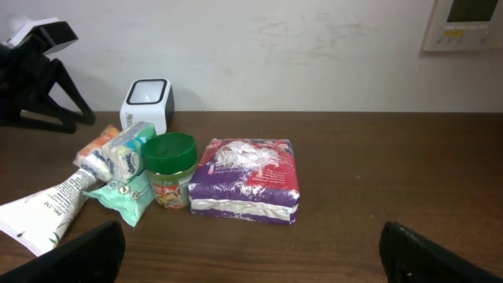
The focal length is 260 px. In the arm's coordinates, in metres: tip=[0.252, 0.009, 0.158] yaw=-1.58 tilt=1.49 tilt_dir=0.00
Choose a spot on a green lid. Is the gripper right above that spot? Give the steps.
Green lid: at (168, 152)
Spot straight below the gripper: below the image
Offset right in the image: about -0.102 m
Offset up in the image: about 0.196 m
Image right, in the arm's axes = (cos(yaw), sin(yaw)) = (cos(-1.58), sin(-1.58)) = (-0.009, -1.000)
Image up, in the arm's axes = (-sin(yaw), cos(yaw)) = (1.000, -0.009)
Move = offset right * image right + offset up * image up = -0.102 * (-0.009, -1.000) + 0.196 * (1.000, -0.009) = (0.197, 0.100) m
New position = tip + move = (0.252, 0.009) + (0.197, 0.100) = (0.449, 0.109) m
Length of the move = sqrt(0.197^2 + 0.100^2) = 0.221 m
Lined up (within 0.02 m)? 0.221 >= 0.02, so no
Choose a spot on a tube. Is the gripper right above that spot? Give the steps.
Tube: at (37, 216)
Spot straight below the gripper: below the image
Offset right in the image: about -0.237 m
Offset up in the image: about 0.134 m
Image right, in the arm's axes = (cos(yaw), sin(yaw)) = (cos(-1.58), sin(-1.58)) = (-0.009, -1.000)
Image up, in the arm's axes = (-sin(yaw), cos(yaw)) = (1.000, -0.009)
Move = offset right * image right + offset up * image up = -0.237 * (-0.009, -1.000) + 0.134 * (1.000, -0.009) = (0.136, 0.236) m
New position = tip + move = (0.252, 0.009) + (0.136, 0.236) = (0.388, 0.245) m
Length of the move = sqrt(0.136^2 + 0.236^2) = 0.272 m
Lined up (within 0.02 m)? 0.272 >= 0.02, so no
